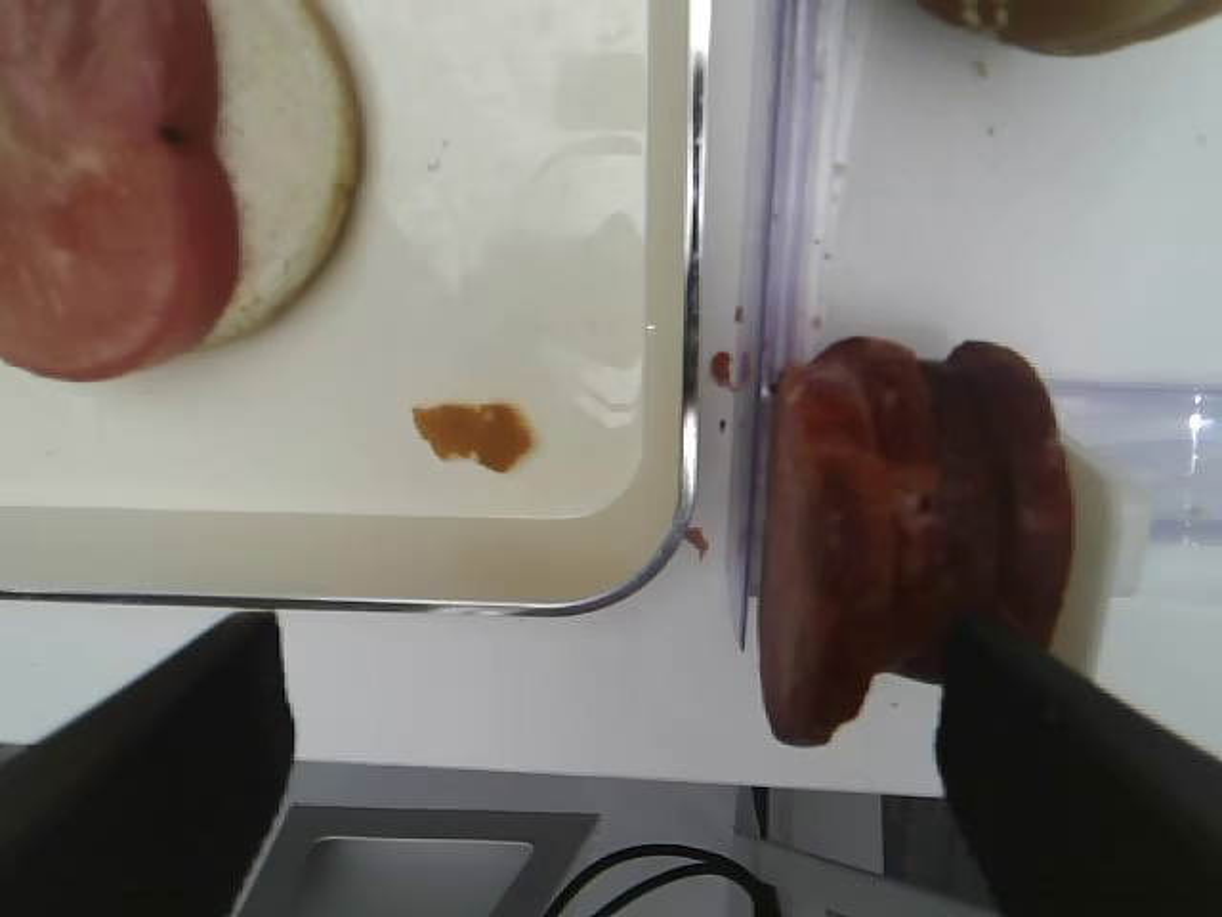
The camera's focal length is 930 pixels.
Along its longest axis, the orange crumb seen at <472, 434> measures 0.024 m.
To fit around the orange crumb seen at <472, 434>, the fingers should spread 0.012 m.
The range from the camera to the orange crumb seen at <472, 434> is 0.204 m.
